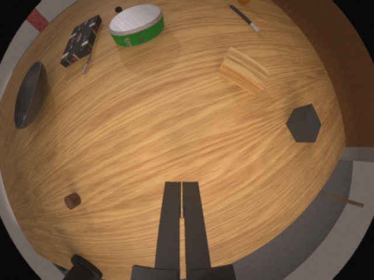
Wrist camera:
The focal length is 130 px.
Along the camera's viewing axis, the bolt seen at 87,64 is one hundred twenty-eight millimetres out.
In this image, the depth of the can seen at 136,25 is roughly one hundred five millimetres.
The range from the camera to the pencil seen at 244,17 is one hundred forty-seven millimetres.
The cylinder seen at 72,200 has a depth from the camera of one hundred ten millimetres.
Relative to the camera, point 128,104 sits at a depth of one hundred thirty-seven millimetres.
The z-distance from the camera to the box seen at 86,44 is one hundred thirteen millimetres.
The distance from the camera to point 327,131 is one hundred sixty-five millimetres.
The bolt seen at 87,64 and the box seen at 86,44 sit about thirty-nine millimetres from each other.
